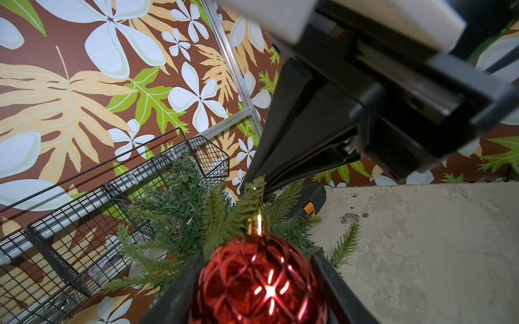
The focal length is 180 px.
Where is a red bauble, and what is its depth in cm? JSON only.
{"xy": [259, 280], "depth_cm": 6.4}
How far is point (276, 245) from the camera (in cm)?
7.6
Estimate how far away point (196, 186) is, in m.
0.18
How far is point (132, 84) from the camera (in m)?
0.48
